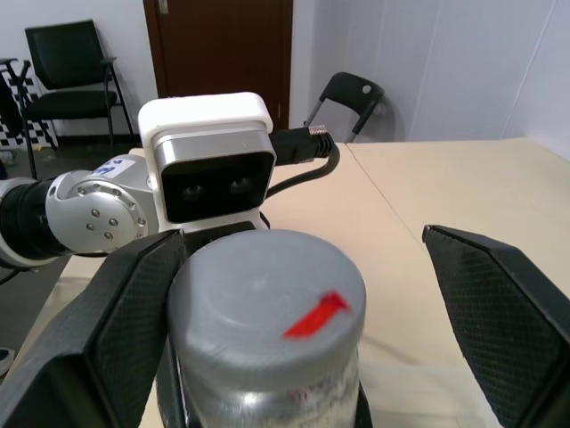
Guess how far point (44, 204) is from the lens. Reply in plain English.

Measured from the camera, point (44, 204) is 22.8 centimetres away.

How far does point (197, 193) lie from the point of view of this shot? Reply in plain English.

Point (197, 193) is at a depth of 13.1 centimetres.

I'd like the distance from the camera to point (378, 205). Reply in plain English.

The range from the camera to point (378, 205) is 52.9 centimetres.

Point (324, 329): more than 10 centimetres from the lens or not?

nope

how much further is point (75, 213) than point (201, 226) from the cam
Reply in plain English.

The depth offset of point (75, 213) relative to point (201, 226) is 7.3 centimetres.

How far away does point (226, 138) sit from the point where this was shot? Reply in plain English.

Relative to the camera, point (226, 138) sits at a depth of 12.3 centimetres.

